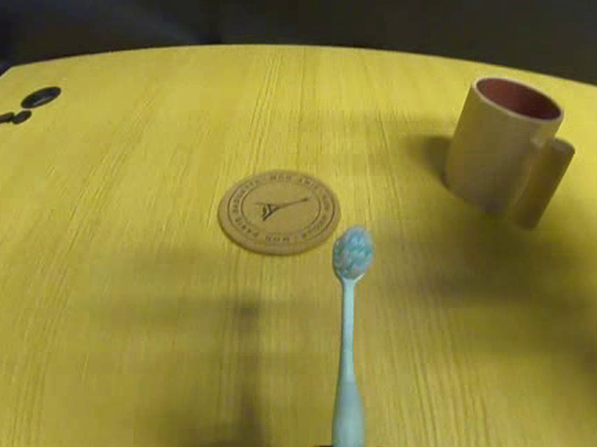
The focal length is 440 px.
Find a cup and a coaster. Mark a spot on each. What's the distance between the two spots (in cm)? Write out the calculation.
Cup: at (504, 150), depth: about 28.9 cm
Coaster: at (281, 212), depth: about 29.9 cm
Gap across the image: about 16.4 cm
Depth gap = 29.9 - 28.9 = 1.0 cm
Total distance = sqrt(gap across the image^2 + depth gap^2) = sqrt(16.4^2 + 1.0^2) = 16.4 cm
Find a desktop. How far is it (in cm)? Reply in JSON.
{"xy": [25, 334], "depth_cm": 20.5}
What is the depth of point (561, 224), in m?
0.330
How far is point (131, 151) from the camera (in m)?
0.325
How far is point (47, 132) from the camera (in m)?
0.333
